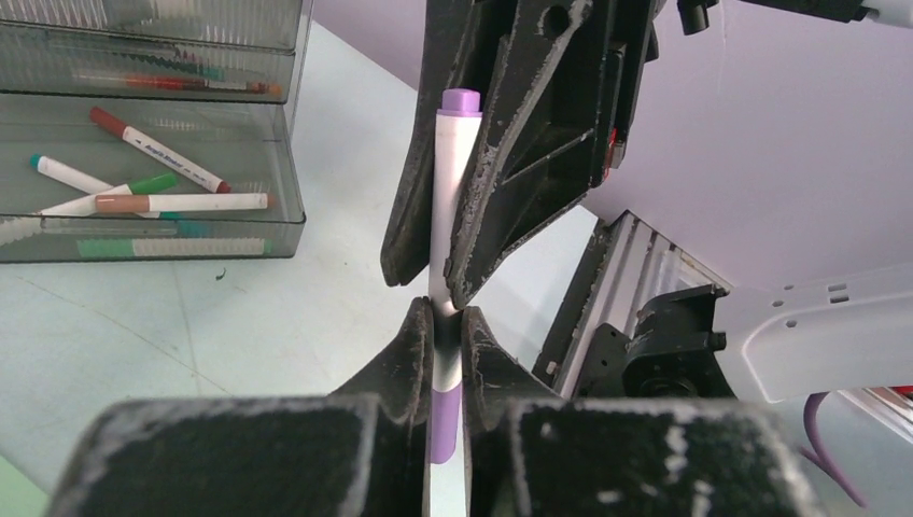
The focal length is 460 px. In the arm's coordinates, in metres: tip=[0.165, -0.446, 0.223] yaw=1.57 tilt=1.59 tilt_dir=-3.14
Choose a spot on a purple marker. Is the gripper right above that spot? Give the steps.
Purple marker: pixel (458, 124)
Where the gripper would land: (454, 315)
Gap right in the picture ≈ -0.020 m
Gap up in the picture ≈ 0.022 m
Picture right, in the arm's axes = (cos(yaw), sin(yaw)) = (cos(1.57), sin(1.57)) = (0.001, 1.000)
Picture up, in the arm's axes = (-sin(yaw), cos(yaw)) = (-1.000, 0.001)
Move = gap right × picture right + gap up × picture up = -0.020 × (0.001, 1.000) + 0.022 × (-1.000, 0.001) = (-0.022, -0.020) m
Goal = tip + move = (0.165, -0.446) + (-0.022, -0.020) = (0.143, -0.466) m
Distance to move = √((-0.022)² + (-0.020)²) = 0.030 m
Lined up (within 0.02 m)? 0.030 ≥ 0.02, so no
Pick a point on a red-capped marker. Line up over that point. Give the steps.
Red-capped marker: pixel (109, 123)
Where the gripper would land: (454, 315)
Gap right in the picture ≈ -0.225 m
Gap up in the picture ≈ 0.244 m
Picture right, in the arm's axes = (cos(yaw), sin(yaw)) = (cos(1.57), sin(1.57)) = (0.001, 1.000)
Picture up, in the arm's axes = (-sin(yaw), cos(yaw)) = (-1.000, 0.001)
Move = gap right × picture right + gap up × picture up = -0.225 × (0.001, 1.000) + 0.244 × (-1.000, 0.001) = (-0.244, -0.225) m
Goal = tip + move = (0.165, -0.446) + (-0.244, -0.225) = (-0.079, -0.671) m
Distance to move = √((-0.244)² + (-0.225)²) = 0.332 m
Already lined up (within 0.02 m)? 0.332 ≥ 0.02, so no
